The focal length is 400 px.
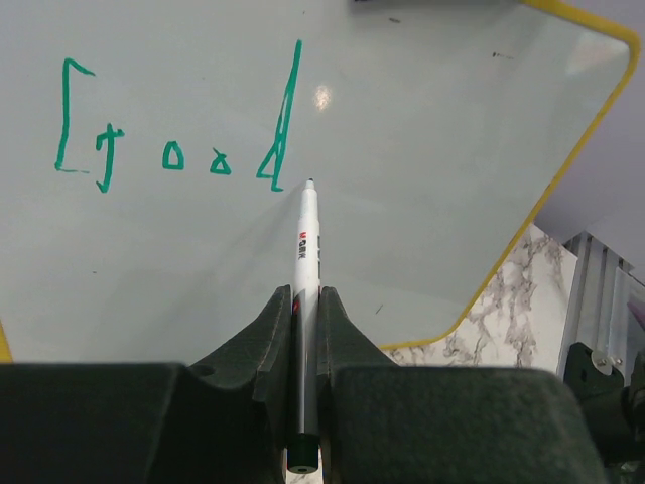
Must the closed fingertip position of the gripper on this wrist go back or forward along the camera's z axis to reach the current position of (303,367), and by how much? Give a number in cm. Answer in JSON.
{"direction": "back", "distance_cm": 4.1}

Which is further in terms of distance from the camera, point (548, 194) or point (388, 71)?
point (548, 194)

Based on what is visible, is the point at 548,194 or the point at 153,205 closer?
the point at 153,205

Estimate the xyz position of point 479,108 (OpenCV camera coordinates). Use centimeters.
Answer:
(8.6, -7.8, 22.1)

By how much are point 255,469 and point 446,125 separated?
205 mm

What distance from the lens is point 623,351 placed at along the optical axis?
50.3 cm

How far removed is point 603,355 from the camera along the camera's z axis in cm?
47.5

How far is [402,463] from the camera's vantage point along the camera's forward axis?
0.100 feet

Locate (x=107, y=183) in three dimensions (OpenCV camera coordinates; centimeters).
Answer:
(-9.9, -2.9, 17.8)

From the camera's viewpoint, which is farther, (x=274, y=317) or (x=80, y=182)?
(x=80, y=182)

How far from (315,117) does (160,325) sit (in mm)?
157

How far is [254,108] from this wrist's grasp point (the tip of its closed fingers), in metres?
0.09

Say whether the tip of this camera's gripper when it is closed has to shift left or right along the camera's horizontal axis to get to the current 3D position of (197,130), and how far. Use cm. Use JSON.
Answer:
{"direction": "left", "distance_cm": 5.1}

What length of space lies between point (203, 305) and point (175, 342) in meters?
0.04

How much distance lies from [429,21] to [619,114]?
44.8 cm

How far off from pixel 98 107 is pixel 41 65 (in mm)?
22

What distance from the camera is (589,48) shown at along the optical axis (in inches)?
8.68

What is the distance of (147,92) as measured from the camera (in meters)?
0.16

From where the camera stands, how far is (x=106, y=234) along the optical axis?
0.19 metres

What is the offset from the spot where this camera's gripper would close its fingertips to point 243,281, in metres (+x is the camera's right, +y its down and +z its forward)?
(-0.044, 0.003, 0.096)

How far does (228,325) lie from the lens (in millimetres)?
266

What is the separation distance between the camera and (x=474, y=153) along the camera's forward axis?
242 millimetres

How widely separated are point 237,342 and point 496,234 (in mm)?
263

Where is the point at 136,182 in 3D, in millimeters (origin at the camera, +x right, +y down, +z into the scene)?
(-88, -30, 182)

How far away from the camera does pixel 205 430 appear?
0.04 meters

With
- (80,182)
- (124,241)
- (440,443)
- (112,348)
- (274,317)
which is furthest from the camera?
(112,348)

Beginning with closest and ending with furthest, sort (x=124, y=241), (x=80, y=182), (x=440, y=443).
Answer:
(x=440, y=443)
(x=80, y=182)
(x=124, y=241)
